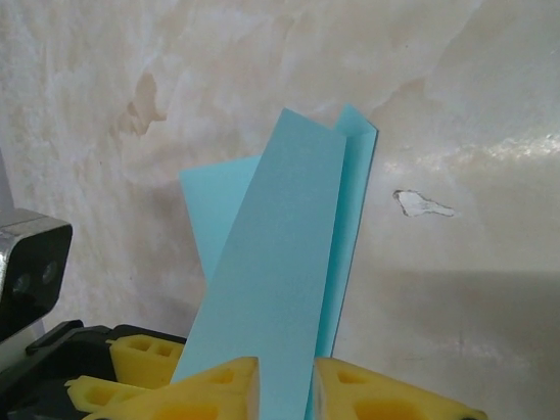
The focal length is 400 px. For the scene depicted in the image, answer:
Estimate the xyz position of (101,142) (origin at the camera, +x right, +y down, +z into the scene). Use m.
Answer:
(-0.119, -0.045, 0.271)

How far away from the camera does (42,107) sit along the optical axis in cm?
37.2

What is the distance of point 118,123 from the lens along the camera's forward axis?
24.3 centimetres

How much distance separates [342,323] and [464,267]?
0.049 metres

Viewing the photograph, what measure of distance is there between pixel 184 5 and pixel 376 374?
158 mm

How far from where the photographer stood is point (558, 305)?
8.3cm

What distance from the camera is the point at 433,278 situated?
104 millimetres

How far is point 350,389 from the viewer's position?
0.072 meters

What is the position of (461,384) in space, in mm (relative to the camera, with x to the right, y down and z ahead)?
(48, 46, 103)

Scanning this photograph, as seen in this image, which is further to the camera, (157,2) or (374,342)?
(157,2)

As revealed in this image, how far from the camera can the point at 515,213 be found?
0.284ft

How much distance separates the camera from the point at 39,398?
0.469 feet

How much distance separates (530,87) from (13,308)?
0.179 metres

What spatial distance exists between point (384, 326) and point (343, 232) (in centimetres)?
3.1

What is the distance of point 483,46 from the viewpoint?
8.6 centimetres

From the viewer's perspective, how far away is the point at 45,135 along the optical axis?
0.383 m

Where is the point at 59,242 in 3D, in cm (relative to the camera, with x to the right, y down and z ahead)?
(-9.5, 1.4, 17.4)

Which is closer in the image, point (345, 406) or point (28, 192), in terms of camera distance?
point (345, 406)

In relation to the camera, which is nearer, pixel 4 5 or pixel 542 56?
pixel 542 56

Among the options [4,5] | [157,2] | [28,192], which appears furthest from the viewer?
[28,192]

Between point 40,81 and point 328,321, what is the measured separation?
351 mm

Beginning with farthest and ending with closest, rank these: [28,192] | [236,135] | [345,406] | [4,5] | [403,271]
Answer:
[28,192]
[4,5]
[236,135]
[403,271]
[345,406]

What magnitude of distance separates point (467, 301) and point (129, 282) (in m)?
0.241
